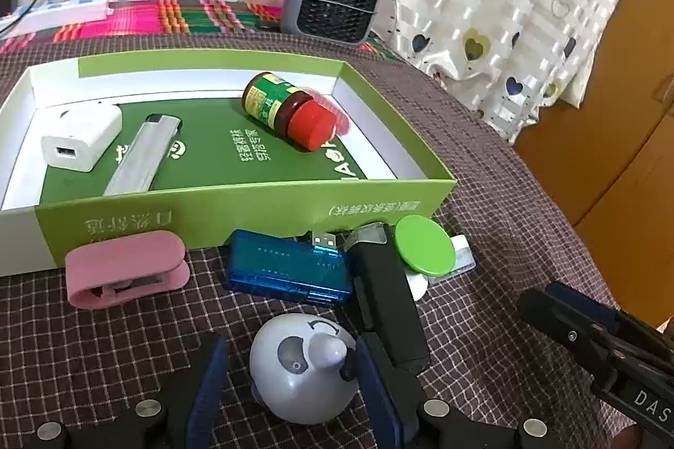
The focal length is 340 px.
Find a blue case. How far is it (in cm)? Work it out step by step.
Pixel: (266, 265)
Endpoints: (228, 258), (351, 282)
Apparent span = √((351 - 228)² + (282 - 258)²) = 125 px
True span ≈ 5.1 cm
Depth = focal length · true span / apparent span = 340 · 5.1 / 125 = 13.9 cm
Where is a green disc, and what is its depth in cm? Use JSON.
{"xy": [424, 245], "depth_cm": 14.7}
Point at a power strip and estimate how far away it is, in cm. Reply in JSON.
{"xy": [86, 8], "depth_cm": 28.2}
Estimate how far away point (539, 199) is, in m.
0.287
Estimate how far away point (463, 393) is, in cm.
13.5
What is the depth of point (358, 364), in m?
0.107
